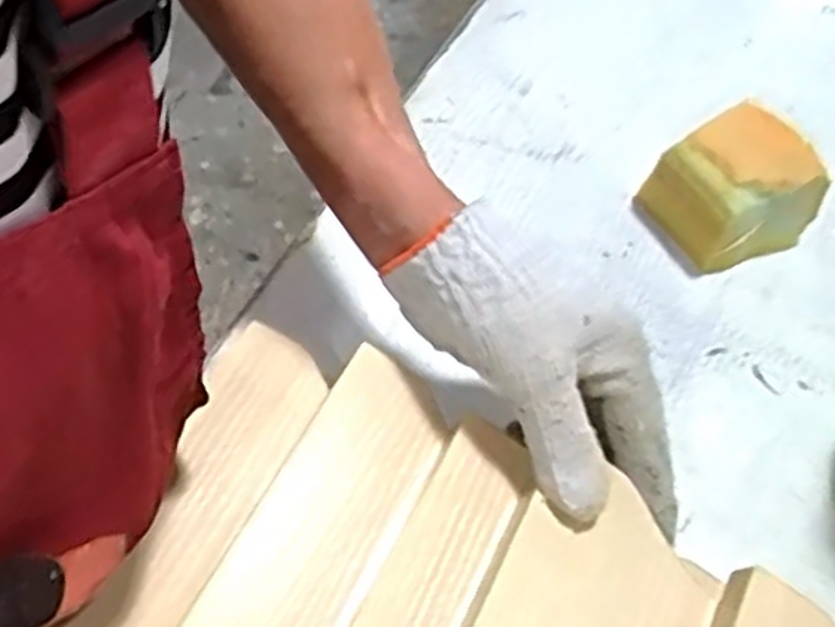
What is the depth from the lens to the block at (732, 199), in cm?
49.0
